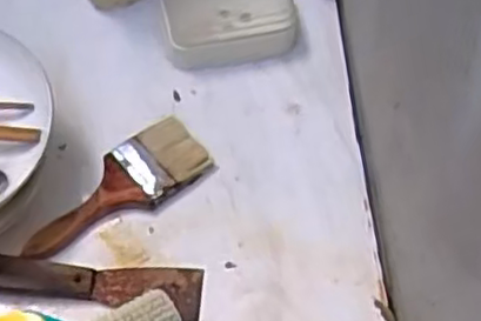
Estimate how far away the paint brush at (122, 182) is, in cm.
70.8
